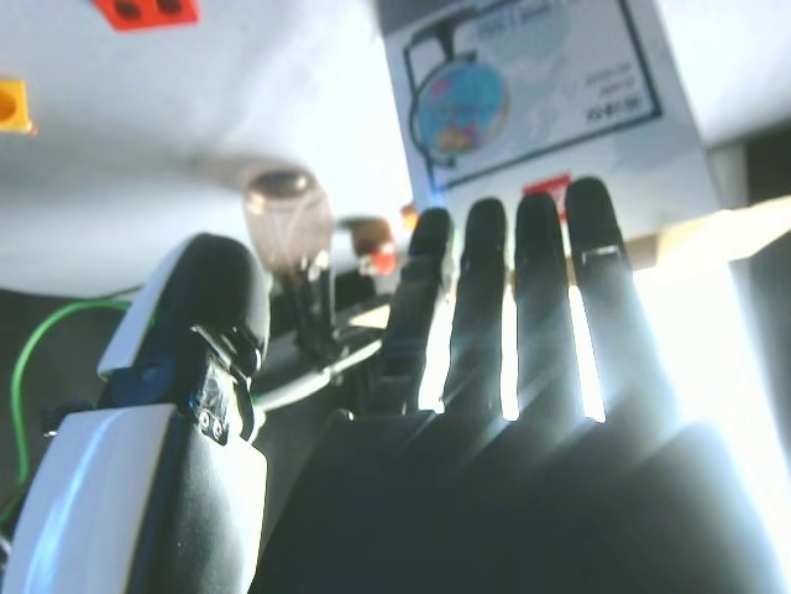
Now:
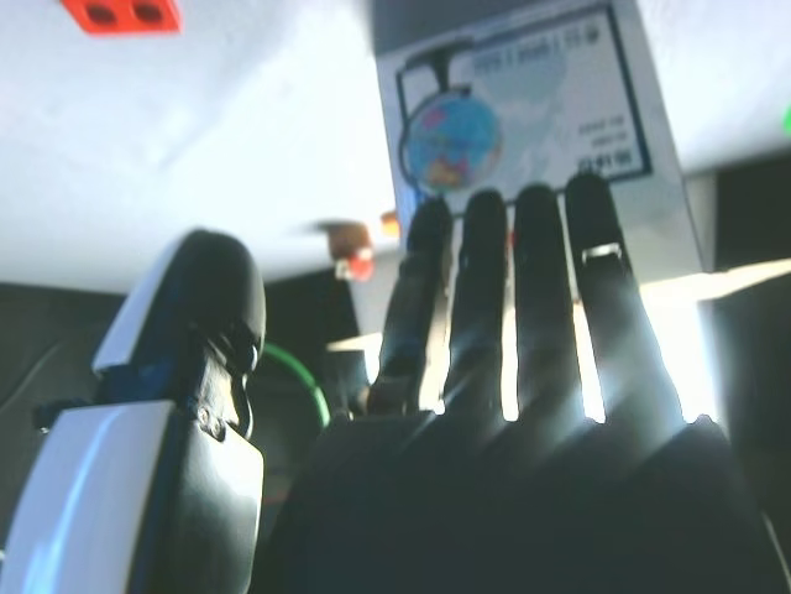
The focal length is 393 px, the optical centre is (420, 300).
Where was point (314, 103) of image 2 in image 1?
[328, 89]
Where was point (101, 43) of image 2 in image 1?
[130, 40]
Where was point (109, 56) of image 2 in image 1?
[138, 53]
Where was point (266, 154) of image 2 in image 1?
[286, 146]
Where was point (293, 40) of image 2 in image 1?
[304, 24]
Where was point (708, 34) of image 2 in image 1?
out of view
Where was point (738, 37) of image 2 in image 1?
out of view
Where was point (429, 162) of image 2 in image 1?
[439, 129]
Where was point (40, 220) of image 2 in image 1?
[83, 227]
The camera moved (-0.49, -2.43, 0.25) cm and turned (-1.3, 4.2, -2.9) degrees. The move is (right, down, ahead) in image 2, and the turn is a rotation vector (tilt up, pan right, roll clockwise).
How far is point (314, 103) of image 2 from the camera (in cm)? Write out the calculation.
In image 1: (328, 89)
Lens distortion: small
Without the rotation = (328, 89) rotated by (1.3, -4.2, 2.9) degrees = (307, 68)
Shift in y = 68 − 103 = -35 px
Pixels from centre = 68 − 300 = -232 px
Depth = (focal length × move down − pixels from centre × move ahead) ÷ shift = (393 × (-2.43) − (-232) × 0.25) ÷ (-35) = (-954.99 − (-58)) ÷ (-35) = -896.99 ÷ (-35) = 25.6 cm
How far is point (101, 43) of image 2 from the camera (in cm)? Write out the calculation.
In image 1: (130, 40)
Lens distortion: too large to triangulate
Depth by eye ≈ 17.9 cm
